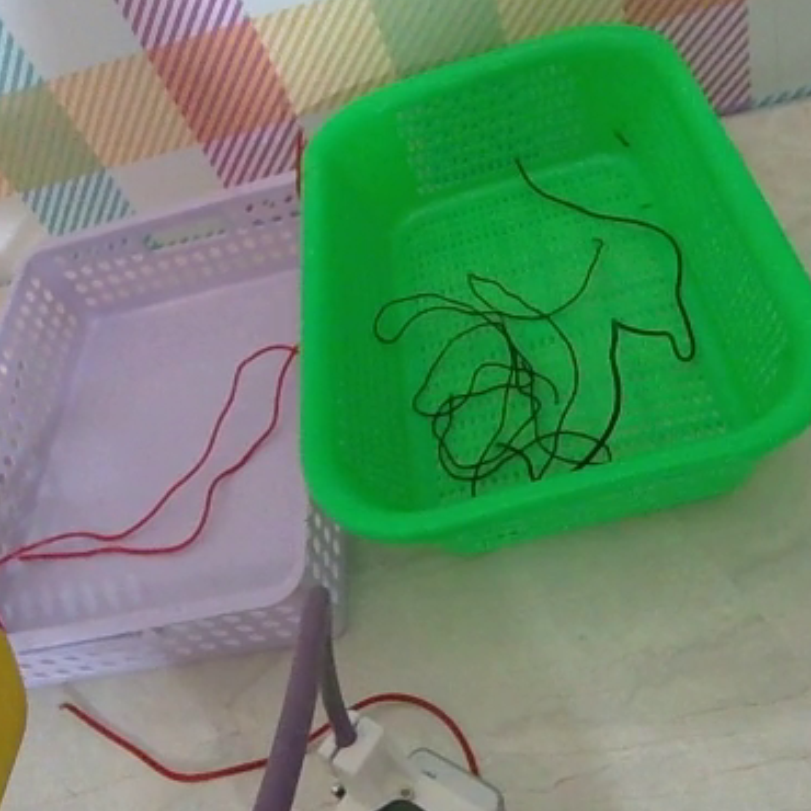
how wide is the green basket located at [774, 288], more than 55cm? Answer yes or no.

No.

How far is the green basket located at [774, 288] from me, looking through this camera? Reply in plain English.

Relative to the camera, the green basket located at [774, 288] sits at a depth of 0.426m.

